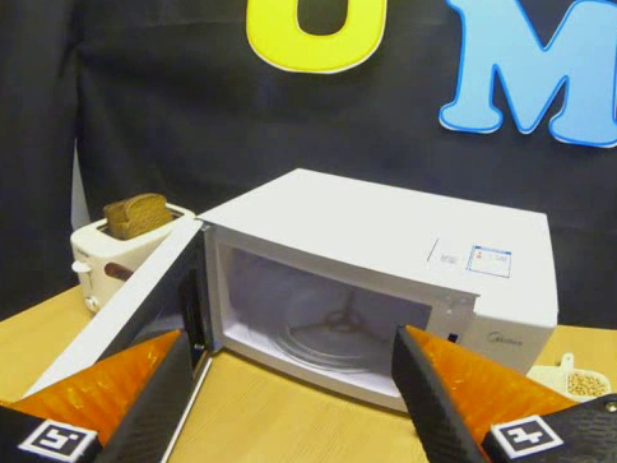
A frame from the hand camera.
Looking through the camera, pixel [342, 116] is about 725 mm away.
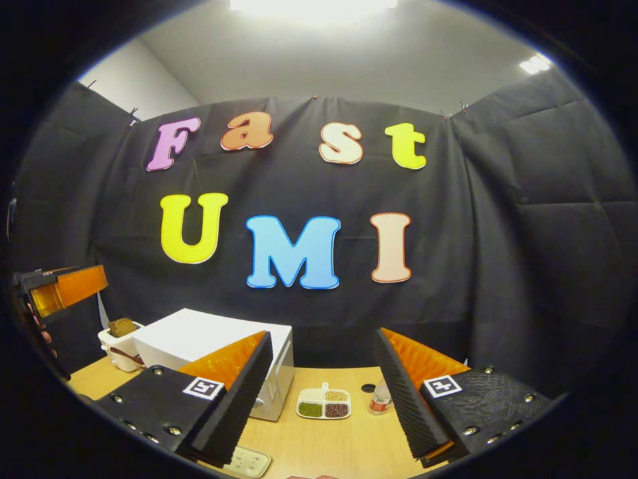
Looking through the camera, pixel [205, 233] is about 740 mm away.
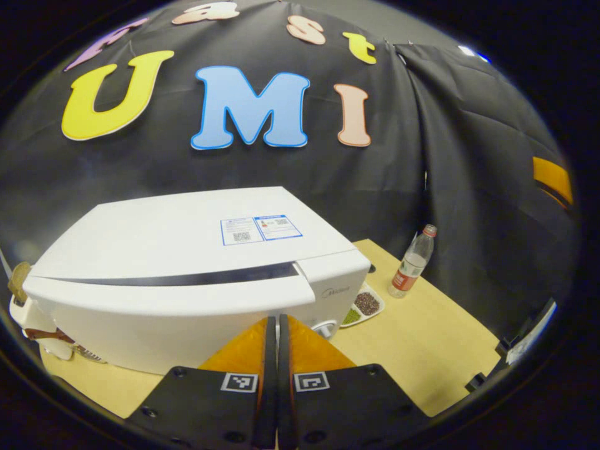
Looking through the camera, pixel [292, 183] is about 630 mm away.
